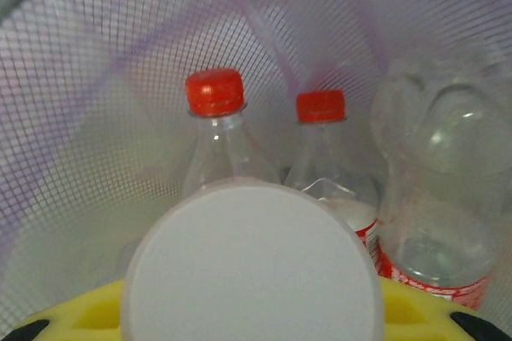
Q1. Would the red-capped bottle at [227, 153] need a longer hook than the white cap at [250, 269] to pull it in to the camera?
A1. yes

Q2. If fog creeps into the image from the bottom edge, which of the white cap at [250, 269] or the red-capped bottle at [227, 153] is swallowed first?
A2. the white cap

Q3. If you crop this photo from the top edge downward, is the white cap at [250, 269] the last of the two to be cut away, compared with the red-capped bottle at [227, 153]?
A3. yes

